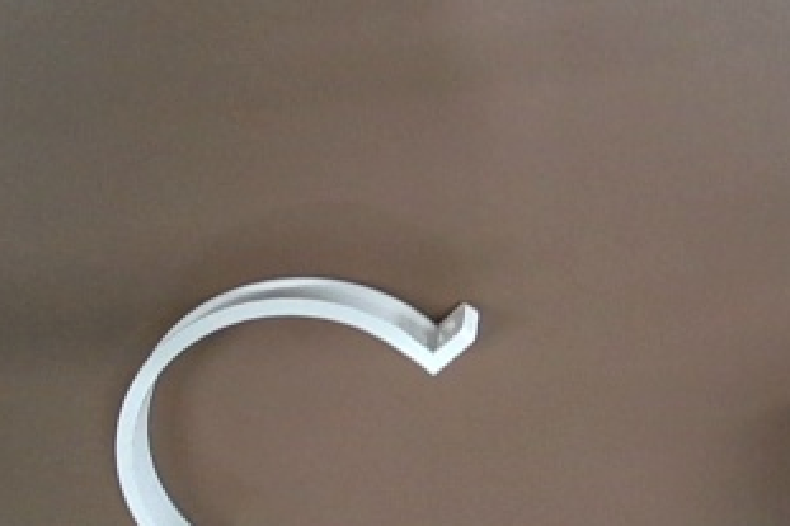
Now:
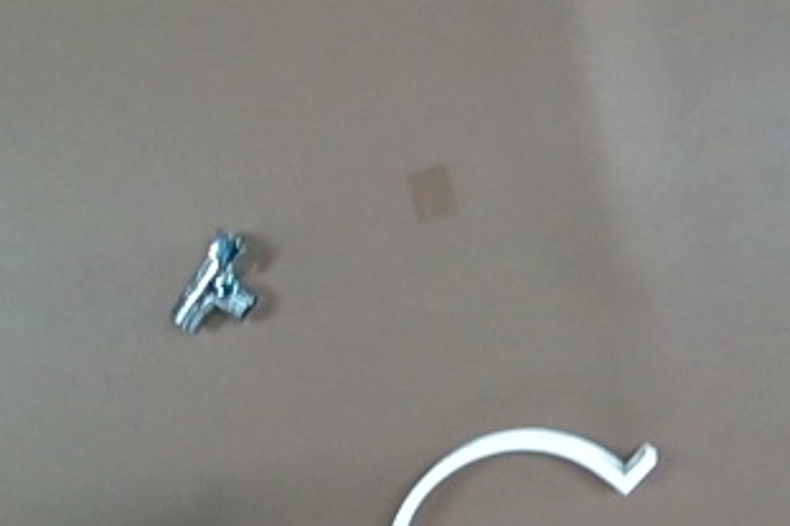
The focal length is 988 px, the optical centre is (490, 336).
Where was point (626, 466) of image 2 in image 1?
[437, 335]
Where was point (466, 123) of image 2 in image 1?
out of view
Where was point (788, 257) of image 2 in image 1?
[685, 60]
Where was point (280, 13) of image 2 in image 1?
out of view
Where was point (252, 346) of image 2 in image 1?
out of view
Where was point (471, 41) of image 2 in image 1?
out of view
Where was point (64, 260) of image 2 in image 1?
out of view
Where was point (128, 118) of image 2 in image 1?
out of view
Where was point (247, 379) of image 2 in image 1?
out of view
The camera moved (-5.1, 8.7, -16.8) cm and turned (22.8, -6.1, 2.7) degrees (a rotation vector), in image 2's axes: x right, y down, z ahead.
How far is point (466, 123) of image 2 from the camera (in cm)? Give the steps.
Same point in image 1: out of view, so can't triangulate
Depth by eye: about 55.9 cm
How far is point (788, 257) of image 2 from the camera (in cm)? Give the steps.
Same point in image 1: (685, 60)
Lens distortion: small
Without the rotation = (685, 60) rotated by (-22.8, 6.1, -2.7) degrees = (786, 448)
Parallax in y = 448 - 257 = 191 px
Pixels from centre = 448 - 336 = 112 px
Depth = (focal length * move down - pixels from centre * move ahead) / parallax = (988 * 8.7 - 112 * (-16.8)) / 191 = (8595.6 - (-1881.6)) / 191 = 10477.2 / 191 = 54.9 cm
